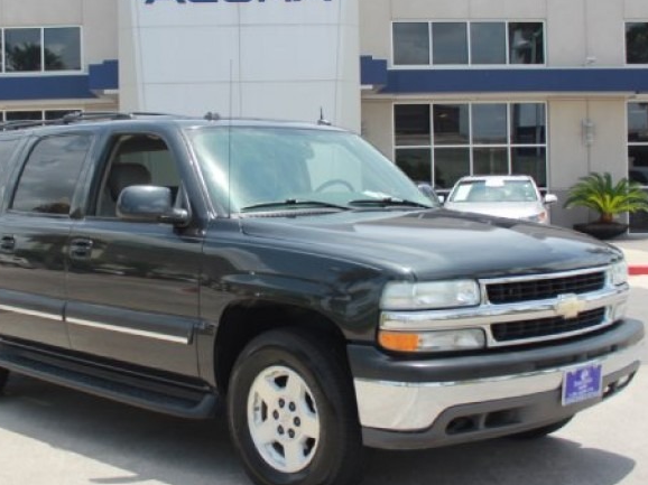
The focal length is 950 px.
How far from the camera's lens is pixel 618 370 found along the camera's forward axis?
193 inches

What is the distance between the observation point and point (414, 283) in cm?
414

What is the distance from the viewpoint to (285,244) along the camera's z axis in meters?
4.57

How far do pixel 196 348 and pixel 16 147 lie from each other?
2604mm

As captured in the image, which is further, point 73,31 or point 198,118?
point 73,31

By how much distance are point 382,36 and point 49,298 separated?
59.1 feet

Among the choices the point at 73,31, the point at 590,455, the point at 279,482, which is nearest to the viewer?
the point at 279,482

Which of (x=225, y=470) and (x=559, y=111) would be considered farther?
(x=559, y=111)

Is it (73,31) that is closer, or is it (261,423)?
(261,423)

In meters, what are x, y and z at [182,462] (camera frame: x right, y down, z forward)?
(-0.79, 1.23, 5.34)

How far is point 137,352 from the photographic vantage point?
17.4ft

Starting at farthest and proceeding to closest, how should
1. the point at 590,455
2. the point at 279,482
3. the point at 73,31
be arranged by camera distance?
the point at 73,31 > the point at 590,455 > the point at 279,482

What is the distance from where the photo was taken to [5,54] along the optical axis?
73.4 ft

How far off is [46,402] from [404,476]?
117 inches

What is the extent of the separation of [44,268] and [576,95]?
62.1ft

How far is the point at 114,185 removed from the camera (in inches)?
226

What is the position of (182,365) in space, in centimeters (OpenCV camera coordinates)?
(-75, 65, 504)

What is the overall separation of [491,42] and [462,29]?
2.59ft

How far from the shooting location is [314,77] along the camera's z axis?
1979 centimetres

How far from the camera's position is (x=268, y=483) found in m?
4.63

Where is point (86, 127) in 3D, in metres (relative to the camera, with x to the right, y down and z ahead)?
(-1.54, -0.75, 6.04)

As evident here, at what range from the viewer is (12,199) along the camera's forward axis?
6430 millimetres

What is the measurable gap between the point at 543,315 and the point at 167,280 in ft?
6.39
